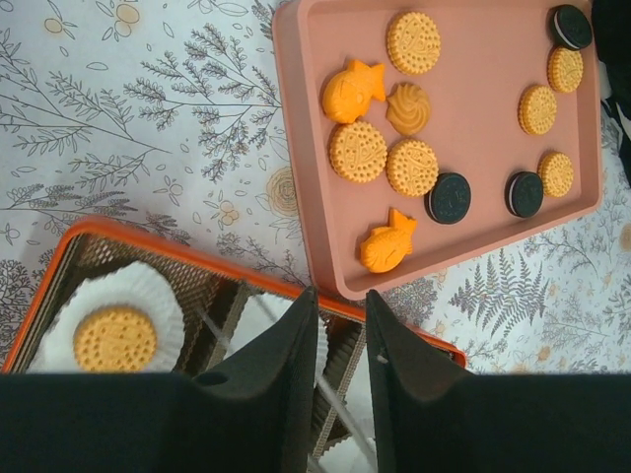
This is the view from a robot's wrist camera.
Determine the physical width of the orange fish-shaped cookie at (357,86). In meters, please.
about 0.034 m
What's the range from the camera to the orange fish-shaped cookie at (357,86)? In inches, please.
about 12.4 in
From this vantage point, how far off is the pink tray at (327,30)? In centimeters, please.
about 31.4 cm
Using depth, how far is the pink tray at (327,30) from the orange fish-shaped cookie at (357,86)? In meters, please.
about 0.047 m
